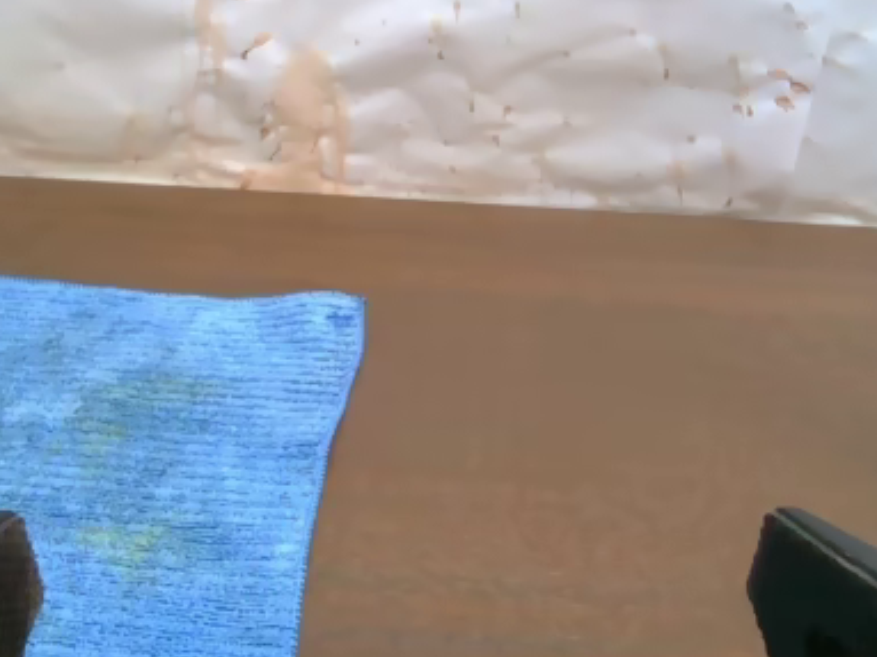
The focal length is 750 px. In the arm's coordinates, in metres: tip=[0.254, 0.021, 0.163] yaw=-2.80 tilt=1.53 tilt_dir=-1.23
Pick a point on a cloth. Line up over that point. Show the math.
Cloth: at (26, 465)
Going straight down, the gripper lands: below the image
Error right in the image: about -0.167 m
Error up in the image: about 0.178 m
Image right, in the arm's axes = (cos(yaw), sin(yaw)) = (cos(-2.80), sin(-2.80)) = (-0.942, -0.335)
Image up, in the arm's axes = (-sin(yaw), cos(yaw)) = (0.335, -0.942)
Move = error right * image right + error up * image up = -0.167 * (-0.942, -0.335) + 0.178 * (0.335, -0.942) = (0.217, -0.112) m
Goal = tip + move = (0.254, 0.021) + (0.217, -0.112) = (0.471, -0.091) m
Length of the move = sqrt(0.217^2 + (-0.112)^2) = 0.244 m
Already lined up (within 0.02 m)? 0.244 >= 0.02, so no
